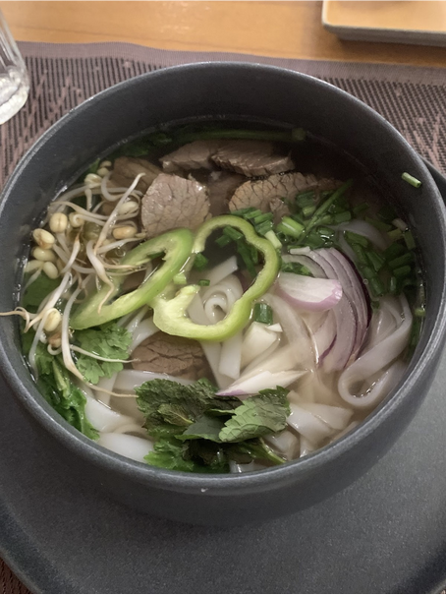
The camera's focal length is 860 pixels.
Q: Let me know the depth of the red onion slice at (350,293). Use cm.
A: 33.4 centimeters
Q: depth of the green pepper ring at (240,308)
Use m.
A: 0.335 meters
